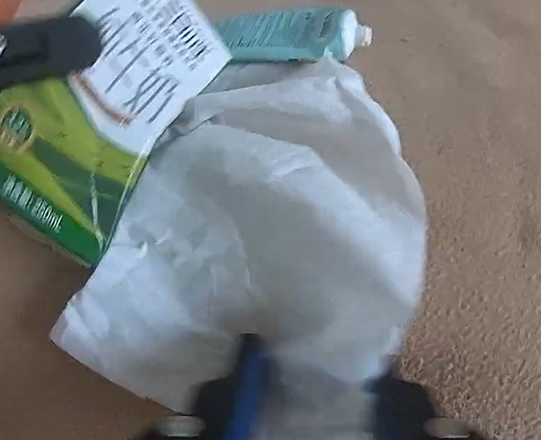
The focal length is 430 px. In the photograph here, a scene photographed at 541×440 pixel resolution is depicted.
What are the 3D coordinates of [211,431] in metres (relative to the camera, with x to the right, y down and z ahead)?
(-0.012, 0.042, 0.077)

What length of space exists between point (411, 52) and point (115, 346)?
168 mm

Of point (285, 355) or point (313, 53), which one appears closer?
point (285, 355)

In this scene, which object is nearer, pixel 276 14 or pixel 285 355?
pixel 285 355

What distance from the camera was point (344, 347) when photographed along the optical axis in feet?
0.362

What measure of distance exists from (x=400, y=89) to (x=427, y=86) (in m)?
0.012

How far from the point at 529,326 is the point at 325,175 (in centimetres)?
8.0

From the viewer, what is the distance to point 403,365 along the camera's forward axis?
0.117 meters

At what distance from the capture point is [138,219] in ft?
0.484

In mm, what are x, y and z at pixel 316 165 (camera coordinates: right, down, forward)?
(15, -17, 134)

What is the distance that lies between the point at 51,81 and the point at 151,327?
0.084 metres

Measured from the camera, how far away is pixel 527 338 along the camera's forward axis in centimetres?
11.0

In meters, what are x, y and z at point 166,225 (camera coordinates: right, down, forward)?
(-0.036, 0.002, 0.144)

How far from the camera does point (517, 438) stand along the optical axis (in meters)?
0.097

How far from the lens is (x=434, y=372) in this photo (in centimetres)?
11.3

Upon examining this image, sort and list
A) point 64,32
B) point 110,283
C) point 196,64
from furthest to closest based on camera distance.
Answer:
1. point 196,64
2. point 110,283
3. point 64,32

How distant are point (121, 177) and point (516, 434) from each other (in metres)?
0.151

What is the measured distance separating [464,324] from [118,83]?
13.9 centimetres

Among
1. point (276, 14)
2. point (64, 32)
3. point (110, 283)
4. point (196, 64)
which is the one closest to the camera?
point (64, 32)

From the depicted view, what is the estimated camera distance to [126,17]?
0.135 metres

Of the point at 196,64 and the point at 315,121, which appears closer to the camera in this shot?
the point at 315,121

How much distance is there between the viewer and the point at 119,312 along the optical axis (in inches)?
5.08

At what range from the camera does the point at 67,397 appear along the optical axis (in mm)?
138
